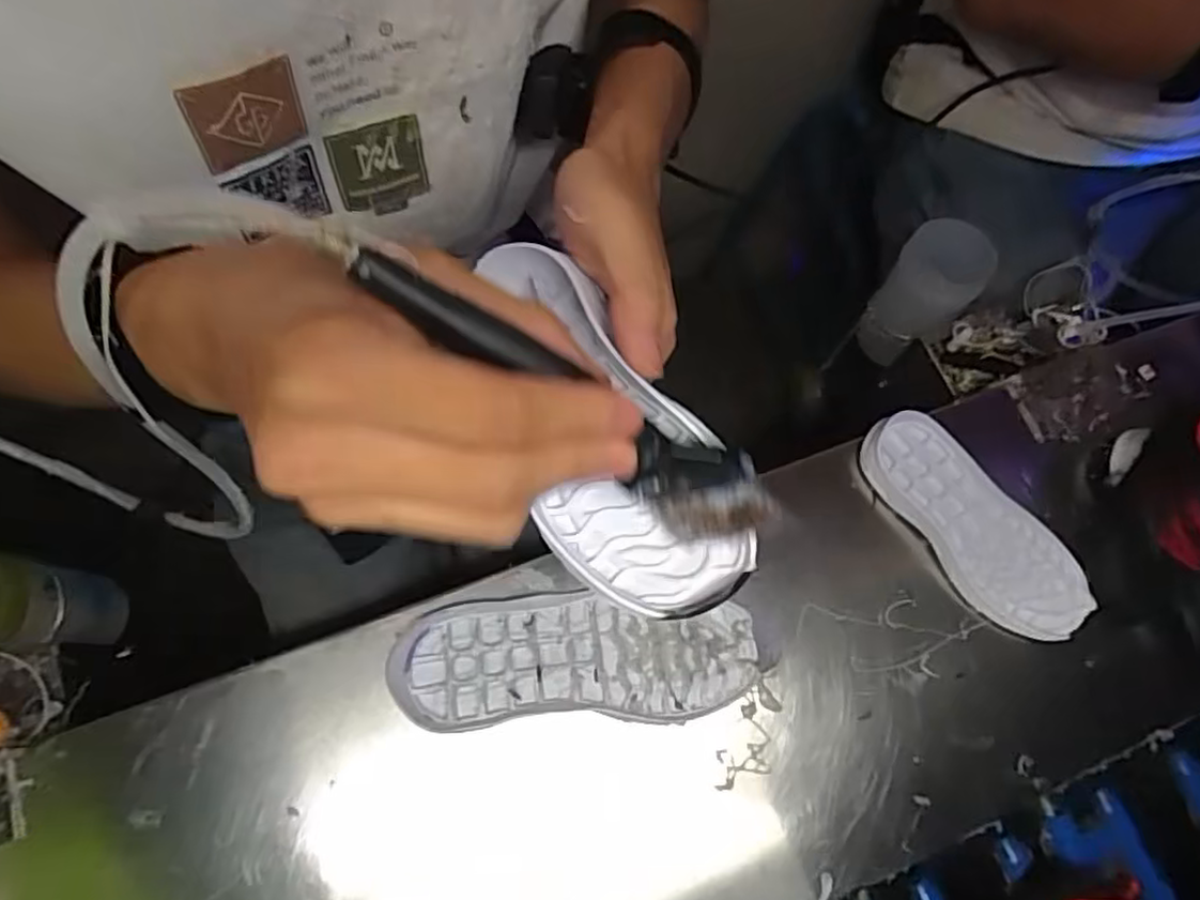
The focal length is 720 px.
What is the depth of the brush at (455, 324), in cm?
21.3
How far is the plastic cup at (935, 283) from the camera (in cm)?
63.0
